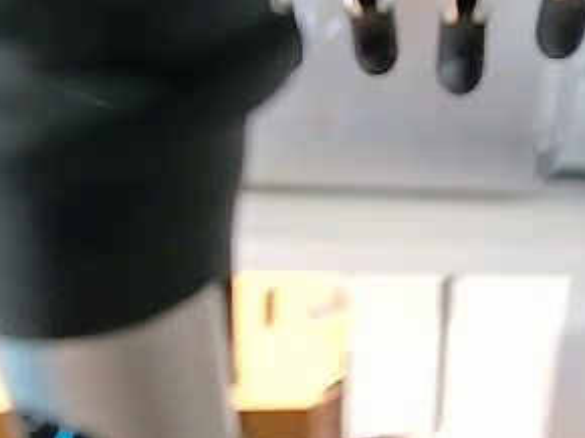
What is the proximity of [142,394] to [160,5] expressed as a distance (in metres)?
0.057

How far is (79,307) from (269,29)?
4.0cm

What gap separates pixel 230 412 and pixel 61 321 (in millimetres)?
39

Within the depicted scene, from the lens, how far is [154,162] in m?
0.068

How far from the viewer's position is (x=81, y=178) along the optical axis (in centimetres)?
6.7

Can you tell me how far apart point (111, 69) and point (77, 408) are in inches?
2.12

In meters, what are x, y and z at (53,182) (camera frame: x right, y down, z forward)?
(-0.023, -0.004, 0.067)

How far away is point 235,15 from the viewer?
6.2 centimetres

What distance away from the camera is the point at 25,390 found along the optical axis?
0.301 feet

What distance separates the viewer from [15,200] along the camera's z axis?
0.068m

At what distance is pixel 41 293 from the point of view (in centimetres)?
7.8

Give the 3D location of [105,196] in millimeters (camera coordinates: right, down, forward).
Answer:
(-19, -2, 69)

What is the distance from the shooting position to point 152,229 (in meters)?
0.074

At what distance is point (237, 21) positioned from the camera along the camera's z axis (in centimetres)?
6.2

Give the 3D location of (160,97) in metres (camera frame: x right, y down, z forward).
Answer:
(-0.012, -0.011, 0.062)

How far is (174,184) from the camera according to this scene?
7.1cm
